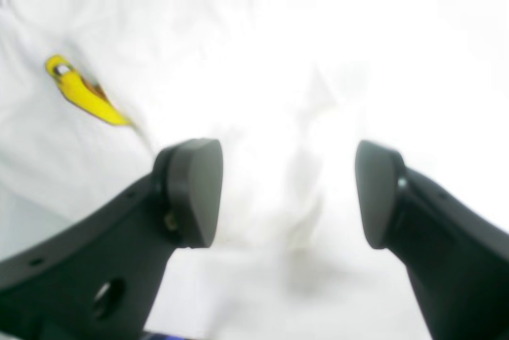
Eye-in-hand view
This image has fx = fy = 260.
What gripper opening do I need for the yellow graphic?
about 2.2 centimeters
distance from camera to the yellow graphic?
about 19.3 centimeters
